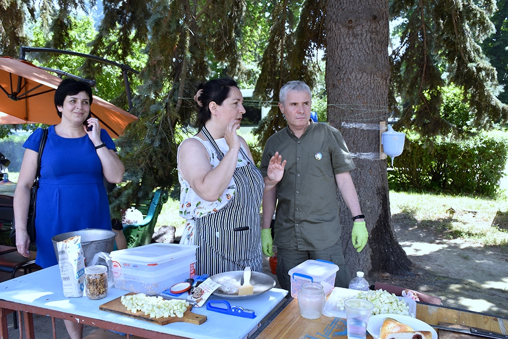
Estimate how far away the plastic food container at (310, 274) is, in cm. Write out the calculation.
Edge pixels: (288, 270), (338, 270)
Actual size ≈ 23.4 cm
Apparent size = 338 − 288 = 50 px
Focal length ≈ 390 px
Depth = focal length × actual size / apparent size = 390 × 23.4 / 50 = 182.5 cm
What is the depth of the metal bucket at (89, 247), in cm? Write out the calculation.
Edge pixels: (53, 246), (116, 234)
Actual size ≈ 33.1 cm
Apparent size = √((116 − 53)² + (246 − 234)²) = 64 px
Depth = focal length × actual size / apparent size = 390 × 33.1 / 64 = 201.7 cm
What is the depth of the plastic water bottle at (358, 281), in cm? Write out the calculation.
Edge pixels: (348, 285), (368, 285)
Actual size ≈ 10.1 cm
Apparent size = 368 − 348 = 20 px
Depth = focal length × actual size / apparent size = 390 × 10.1 / 20 = 196.9 cm
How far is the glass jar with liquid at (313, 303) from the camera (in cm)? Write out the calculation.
Edge pixels: (311, 282), (311, 319)
Actual size ≈ 15.4 cm
Apparent size = 319 − 282 = 37 px
Depth = focal length × actual size / apparent size = 390 × 15.4 / 37 = 162.3 cm
